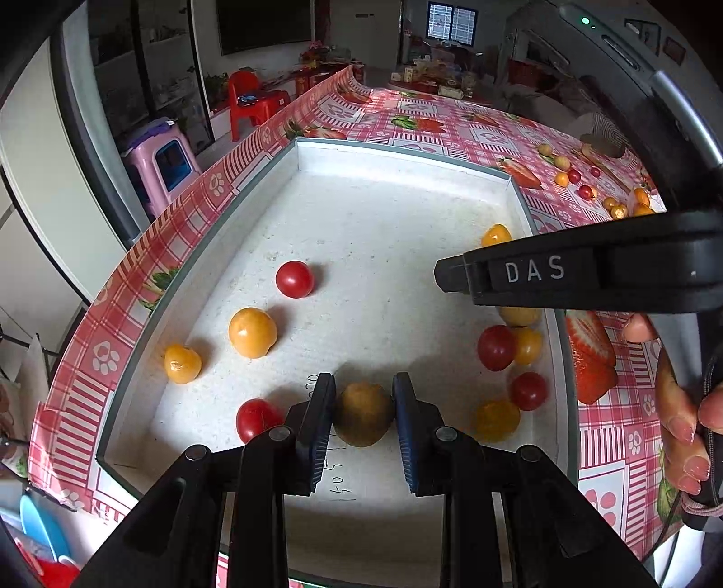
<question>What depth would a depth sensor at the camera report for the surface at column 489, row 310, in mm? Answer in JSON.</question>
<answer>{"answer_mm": 159}</answer>
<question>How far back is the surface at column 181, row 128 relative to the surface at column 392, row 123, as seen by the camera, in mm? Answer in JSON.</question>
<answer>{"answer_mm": 857}</answer>
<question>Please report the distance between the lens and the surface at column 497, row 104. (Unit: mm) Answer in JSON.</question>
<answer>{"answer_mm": 2585}</answer>
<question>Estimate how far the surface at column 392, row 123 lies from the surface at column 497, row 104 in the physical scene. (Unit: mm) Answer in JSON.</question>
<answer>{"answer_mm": 3672}</answer>
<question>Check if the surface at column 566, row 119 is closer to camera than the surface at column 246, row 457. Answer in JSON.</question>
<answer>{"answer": false}</answer>
